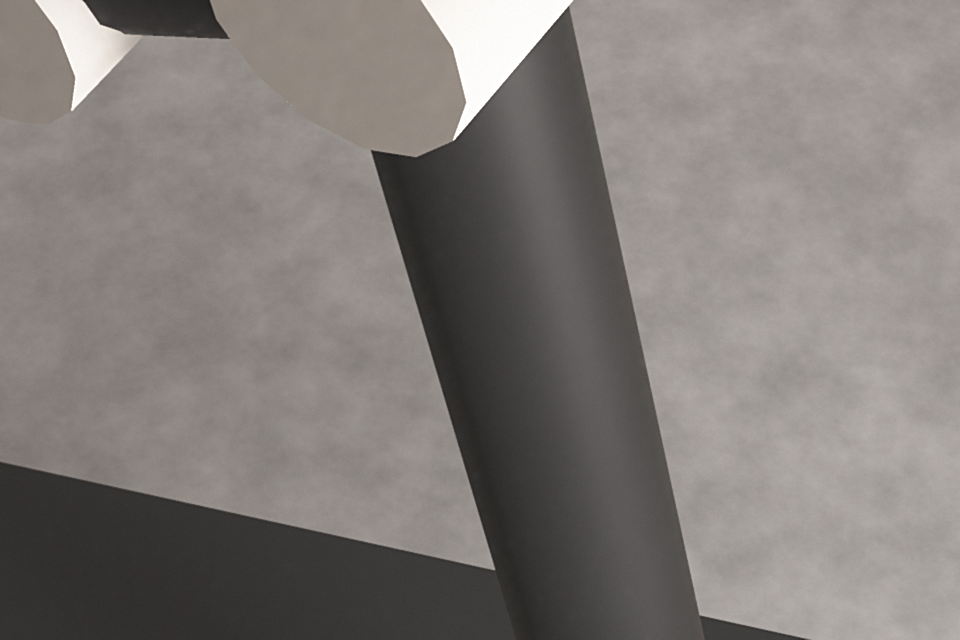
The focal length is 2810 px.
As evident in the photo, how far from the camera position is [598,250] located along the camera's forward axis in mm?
755

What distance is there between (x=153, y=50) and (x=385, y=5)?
81.47 inches

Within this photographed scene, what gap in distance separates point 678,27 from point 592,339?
6.449ft

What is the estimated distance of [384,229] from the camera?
8.411ft

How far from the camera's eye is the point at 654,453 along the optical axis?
0.826m

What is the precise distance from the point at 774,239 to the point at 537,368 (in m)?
1.809

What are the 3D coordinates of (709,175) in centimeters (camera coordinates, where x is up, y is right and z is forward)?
(13.4, 21.3, 260.1)

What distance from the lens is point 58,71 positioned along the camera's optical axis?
0.769m

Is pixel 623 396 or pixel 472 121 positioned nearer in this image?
pixel 472 121

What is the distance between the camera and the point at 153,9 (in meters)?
0.740

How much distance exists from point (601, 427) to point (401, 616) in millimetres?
500

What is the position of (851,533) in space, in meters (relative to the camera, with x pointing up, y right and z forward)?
(-0.181, 0.314, 2.374)

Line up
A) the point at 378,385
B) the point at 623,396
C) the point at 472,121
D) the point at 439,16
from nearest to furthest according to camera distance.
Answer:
1. the point at 439,16
2. the point at 472,121
3. the point at 623,396
4. the point at 378,385

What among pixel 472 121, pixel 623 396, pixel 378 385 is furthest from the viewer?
pixel 378 385

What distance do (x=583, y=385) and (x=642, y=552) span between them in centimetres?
8.2

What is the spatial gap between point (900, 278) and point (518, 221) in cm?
184.1

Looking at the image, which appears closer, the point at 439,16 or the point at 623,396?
the point at 439,16

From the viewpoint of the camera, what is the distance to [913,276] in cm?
253.3

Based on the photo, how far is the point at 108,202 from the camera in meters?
2.582

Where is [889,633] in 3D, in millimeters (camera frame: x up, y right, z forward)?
(-259, 338, 2318)

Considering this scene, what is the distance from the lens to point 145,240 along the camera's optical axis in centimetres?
255.6

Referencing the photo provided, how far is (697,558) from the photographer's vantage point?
2360 mm
